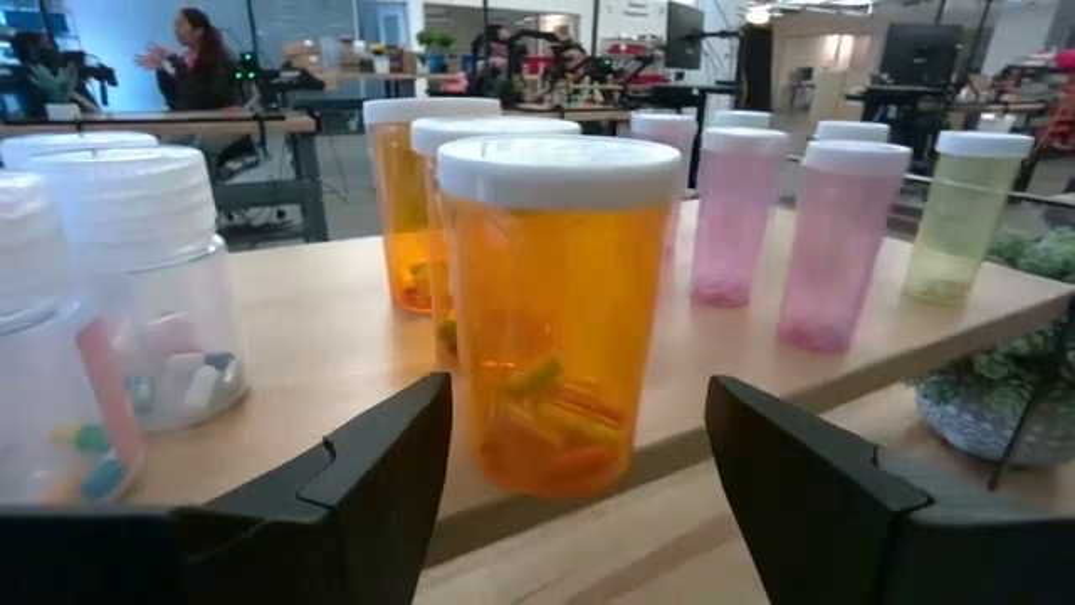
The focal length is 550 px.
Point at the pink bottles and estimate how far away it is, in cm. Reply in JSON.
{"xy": [734, 212], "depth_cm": 19.1}
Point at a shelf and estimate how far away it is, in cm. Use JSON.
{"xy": [319, 328], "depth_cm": 18.2}
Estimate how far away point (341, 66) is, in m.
3.71
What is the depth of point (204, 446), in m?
0.12
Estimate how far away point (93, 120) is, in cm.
256.1
